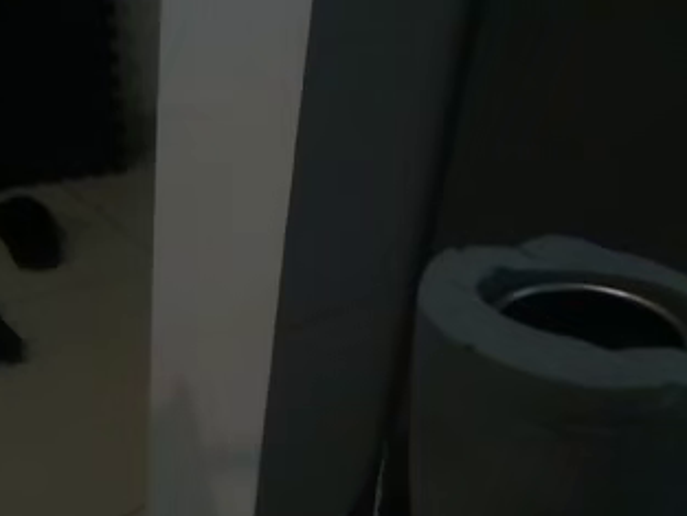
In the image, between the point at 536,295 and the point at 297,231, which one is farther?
the point at 297,231

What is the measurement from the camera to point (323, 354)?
602mm

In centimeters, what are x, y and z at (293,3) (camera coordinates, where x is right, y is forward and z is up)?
(-2.6, 48.0, 13.6)

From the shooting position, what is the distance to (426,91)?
1.794ft

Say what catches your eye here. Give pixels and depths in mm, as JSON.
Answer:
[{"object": "broom handle", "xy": [587, 440], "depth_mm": 56}]

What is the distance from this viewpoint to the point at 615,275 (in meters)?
0.07

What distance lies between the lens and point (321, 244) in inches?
21.70

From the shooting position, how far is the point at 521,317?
2.53 inches

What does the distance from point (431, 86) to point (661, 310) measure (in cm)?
49.7

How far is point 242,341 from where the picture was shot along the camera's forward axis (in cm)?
57.4

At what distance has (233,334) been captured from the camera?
1.895ft

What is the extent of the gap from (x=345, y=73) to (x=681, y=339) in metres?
0.46

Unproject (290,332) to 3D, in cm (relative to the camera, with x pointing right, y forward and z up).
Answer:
(-3.2, 56.9, -4.7)

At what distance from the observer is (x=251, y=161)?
1.731 ft

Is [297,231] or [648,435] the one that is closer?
[648,435]

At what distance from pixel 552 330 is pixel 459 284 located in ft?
0.04

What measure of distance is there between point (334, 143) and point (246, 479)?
243 mm
